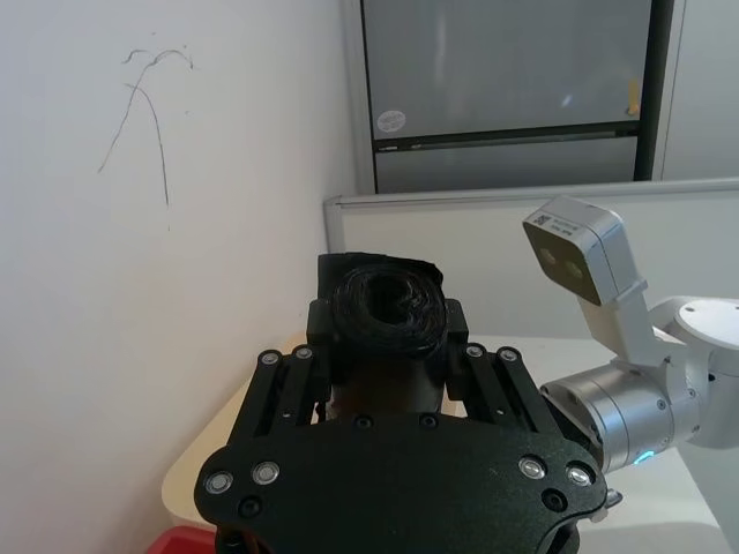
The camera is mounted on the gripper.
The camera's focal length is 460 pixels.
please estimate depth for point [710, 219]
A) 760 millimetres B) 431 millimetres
A)
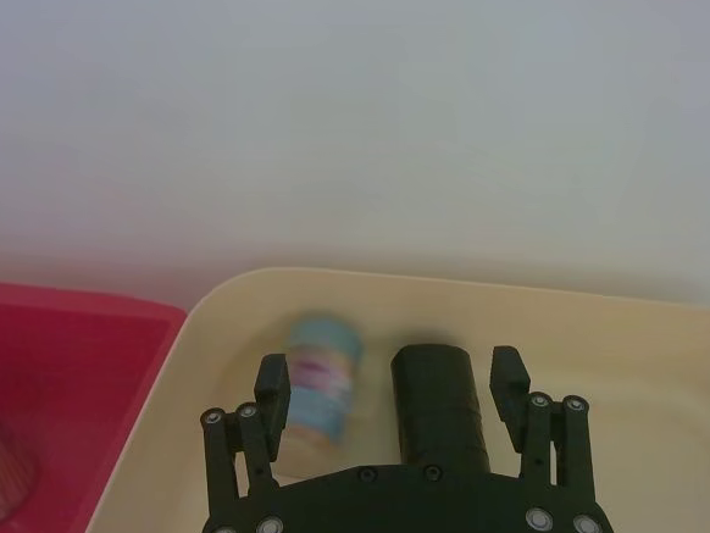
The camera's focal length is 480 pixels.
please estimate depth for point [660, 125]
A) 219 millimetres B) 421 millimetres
A)
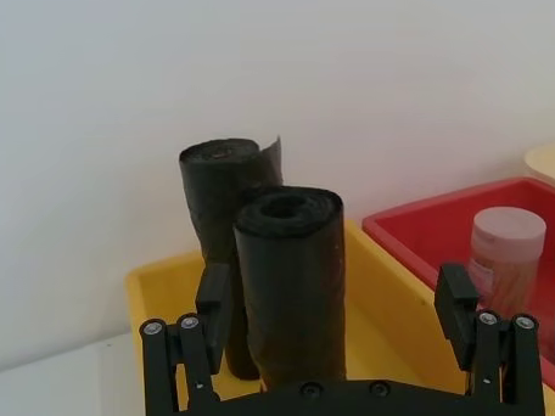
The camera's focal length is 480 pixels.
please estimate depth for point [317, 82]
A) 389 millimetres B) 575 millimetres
A)
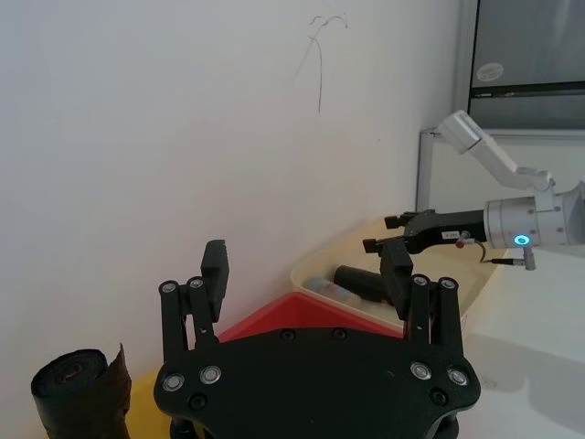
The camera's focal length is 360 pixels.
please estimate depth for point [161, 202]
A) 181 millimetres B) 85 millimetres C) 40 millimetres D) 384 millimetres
D)
